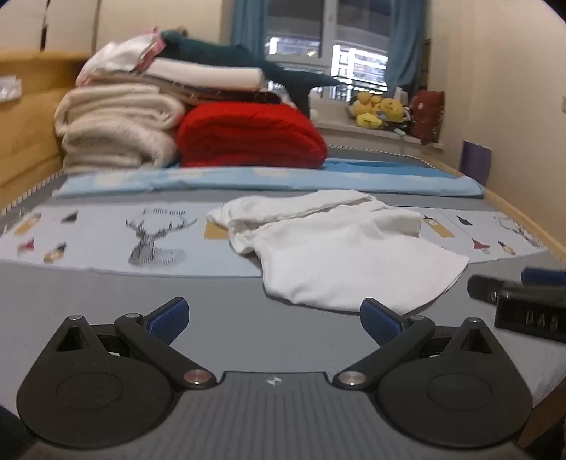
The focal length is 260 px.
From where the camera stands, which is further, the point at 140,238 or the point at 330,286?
the point at 140,238

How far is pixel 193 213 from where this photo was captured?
0.486 metres

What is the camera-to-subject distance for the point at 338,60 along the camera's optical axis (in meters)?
1.865

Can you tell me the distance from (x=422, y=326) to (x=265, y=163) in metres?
0.656

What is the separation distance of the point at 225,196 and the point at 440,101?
1589 millimetres

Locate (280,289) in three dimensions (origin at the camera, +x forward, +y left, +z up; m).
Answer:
(0.328, -0.005, -0.068)

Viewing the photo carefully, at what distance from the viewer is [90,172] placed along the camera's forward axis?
0.629m

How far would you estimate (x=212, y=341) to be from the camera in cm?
28.3

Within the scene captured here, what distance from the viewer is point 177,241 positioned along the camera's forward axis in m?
0.419

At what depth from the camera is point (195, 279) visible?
1.176ft

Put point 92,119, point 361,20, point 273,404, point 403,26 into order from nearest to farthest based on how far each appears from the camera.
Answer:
point 273,404 → point 92,119 → point 403,26 → point 361,20

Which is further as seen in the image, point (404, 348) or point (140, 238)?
point (140, 238)

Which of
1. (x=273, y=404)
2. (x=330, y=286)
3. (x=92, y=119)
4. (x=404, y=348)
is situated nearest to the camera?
(x=273, y=404)

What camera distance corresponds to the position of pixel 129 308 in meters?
0.307

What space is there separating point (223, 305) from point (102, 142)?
0.667 metres

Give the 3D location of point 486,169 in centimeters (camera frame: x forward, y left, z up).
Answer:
(87.2, -94.2, 29.8)

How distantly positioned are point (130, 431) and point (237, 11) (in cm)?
211.5

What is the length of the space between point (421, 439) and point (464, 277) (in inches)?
17.72

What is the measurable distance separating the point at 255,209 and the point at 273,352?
264 millimetres

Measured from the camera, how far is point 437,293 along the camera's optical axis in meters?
0.331

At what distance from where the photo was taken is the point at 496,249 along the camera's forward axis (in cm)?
43.5

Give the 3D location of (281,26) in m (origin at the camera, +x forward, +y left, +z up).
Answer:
(1.690, -0.045, 1.757)
